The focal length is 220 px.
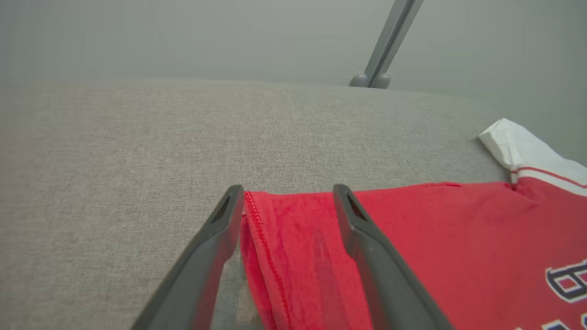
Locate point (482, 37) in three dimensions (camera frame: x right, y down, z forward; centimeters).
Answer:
(47.1, -34.9, 54.0)

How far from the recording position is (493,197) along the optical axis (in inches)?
7.51

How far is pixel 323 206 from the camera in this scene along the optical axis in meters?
0.164

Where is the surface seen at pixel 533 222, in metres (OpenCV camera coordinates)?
(0.202, 0.040, 0.181)

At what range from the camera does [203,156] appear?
0.183 m

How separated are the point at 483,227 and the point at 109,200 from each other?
27.6 centimetres

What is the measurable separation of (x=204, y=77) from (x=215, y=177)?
0.454 metres

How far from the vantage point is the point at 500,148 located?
22.8 centimetres

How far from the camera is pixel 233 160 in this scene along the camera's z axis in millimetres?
184

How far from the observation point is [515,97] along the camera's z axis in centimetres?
70.6

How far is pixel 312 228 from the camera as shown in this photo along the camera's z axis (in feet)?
0.497

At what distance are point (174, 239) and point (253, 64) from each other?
48.7cm

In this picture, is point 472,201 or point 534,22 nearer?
point 472,201

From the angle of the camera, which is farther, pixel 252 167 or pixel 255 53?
pixel 255 53

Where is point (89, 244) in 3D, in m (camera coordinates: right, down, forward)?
(-0.122, 0.041, 0.129)

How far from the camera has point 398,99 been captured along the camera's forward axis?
0.303 meters

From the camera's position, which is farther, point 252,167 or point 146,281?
point 252,167

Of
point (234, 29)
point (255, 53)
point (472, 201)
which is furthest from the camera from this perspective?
point (255, 53)

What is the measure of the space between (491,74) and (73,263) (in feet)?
3.058

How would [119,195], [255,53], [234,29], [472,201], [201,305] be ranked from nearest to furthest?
[201,305]
[119,195]
[472,201]
[234,29]
[255,53]

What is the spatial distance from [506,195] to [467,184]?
0.106ft

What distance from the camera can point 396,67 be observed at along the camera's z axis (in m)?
0.592

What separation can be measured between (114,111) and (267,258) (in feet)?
0.665
